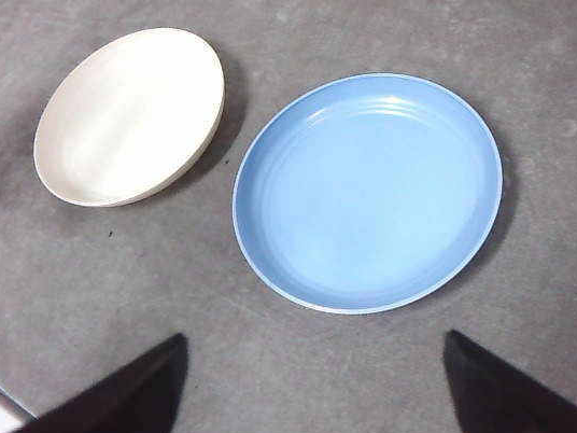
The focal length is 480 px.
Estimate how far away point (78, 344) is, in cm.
39.6
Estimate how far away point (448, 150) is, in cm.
36.9
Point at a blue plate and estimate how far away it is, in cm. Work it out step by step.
Location: (366, 192)
Edges: (234, 227), (501, 160)
Apparent span = √((501 - 234)² + (227 - 160)²) = 275 px
True span ≈ 19.9 cm
Depth = focal length · true span / apparent span = 480 · 19.9 / 275 = 34.7 cm
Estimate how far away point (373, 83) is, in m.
0.399
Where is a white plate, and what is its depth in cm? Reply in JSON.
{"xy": [129, 114], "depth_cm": 48.2}
